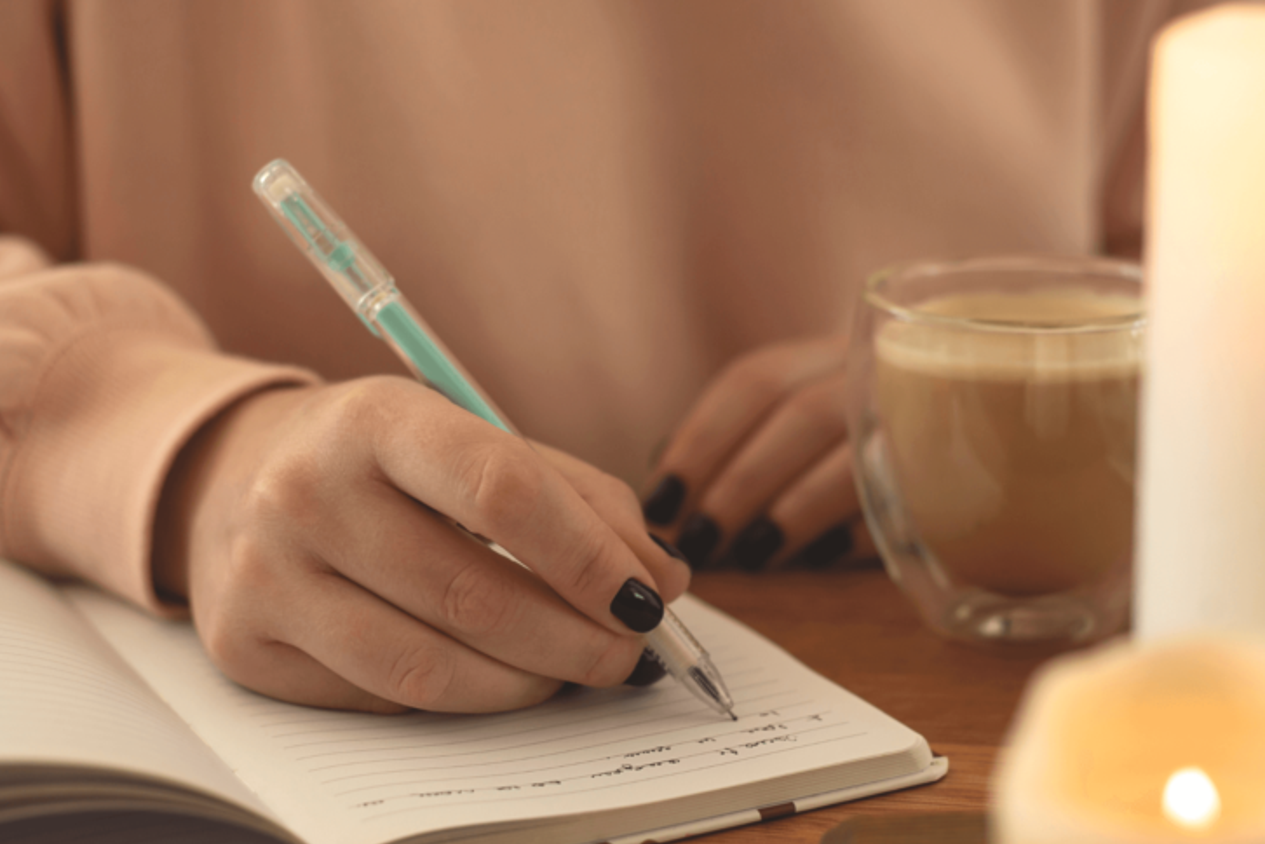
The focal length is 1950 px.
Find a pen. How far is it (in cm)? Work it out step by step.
Pixel: (434, 367)
Edge pixels: (263, 170), (734, 715)
Size in the image = sqrt((734 - 263)^2 + (715 - 170)^2) = 720 px
True size ≈ 14.9 cm
Depth = focal length * true size / size in the image = 1950 * 14.9 / 720 = 40.4 cm
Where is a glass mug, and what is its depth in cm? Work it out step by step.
Pixel: (1002, 440)
Edge pixels: (985, 262), (1020, 640)
Size in the image = sqrt((1020 - 985)^2 + (640 - 262)^2) = 380 px
True size ≈ 7.8 cm
Depth = focal length * true size / size in the image = 1950 * 7.8 / 380 = 40.0 cm
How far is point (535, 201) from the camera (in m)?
0.56
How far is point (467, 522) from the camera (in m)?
0.35
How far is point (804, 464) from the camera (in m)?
0.49
